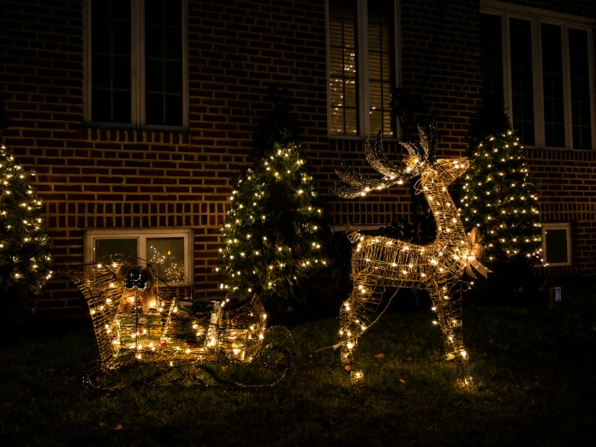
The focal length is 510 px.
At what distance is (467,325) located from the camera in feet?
18.7

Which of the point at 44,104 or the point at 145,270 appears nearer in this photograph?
the point at 145,270

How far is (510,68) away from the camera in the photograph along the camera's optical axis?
831 centimetres

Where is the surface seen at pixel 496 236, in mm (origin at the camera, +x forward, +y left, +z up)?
(6877, -2699, -180)

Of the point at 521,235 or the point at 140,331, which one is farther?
the point at 521,235

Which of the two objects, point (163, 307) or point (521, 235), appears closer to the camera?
point (163, 307)

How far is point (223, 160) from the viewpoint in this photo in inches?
255

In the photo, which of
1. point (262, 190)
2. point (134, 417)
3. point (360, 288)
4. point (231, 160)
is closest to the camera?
point (134, 417)

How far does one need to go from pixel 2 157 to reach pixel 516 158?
6293 millimetres

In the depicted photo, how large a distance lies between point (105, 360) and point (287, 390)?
1427mm

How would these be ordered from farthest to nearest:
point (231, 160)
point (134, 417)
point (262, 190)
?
point (231, 160) > point (262, 190) > point (134, 417)

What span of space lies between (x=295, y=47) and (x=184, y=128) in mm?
1867

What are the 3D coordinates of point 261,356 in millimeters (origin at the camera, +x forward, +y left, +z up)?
(3973, 286, -1047)

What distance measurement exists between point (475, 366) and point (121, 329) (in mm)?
2927

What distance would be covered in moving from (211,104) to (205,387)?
12.5 ft

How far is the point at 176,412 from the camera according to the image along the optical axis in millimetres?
3384

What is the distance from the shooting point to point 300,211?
545cm

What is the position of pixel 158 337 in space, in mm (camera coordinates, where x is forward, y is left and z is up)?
(3911, 1077, -885)

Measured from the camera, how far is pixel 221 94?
6.48 m

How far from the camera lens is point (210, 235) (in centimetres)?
638

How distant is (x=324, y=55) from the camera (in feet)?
22.9

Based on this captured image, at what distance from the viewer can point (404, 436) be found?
3.09 metres

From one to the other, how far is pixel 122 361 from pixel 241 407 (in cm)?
108
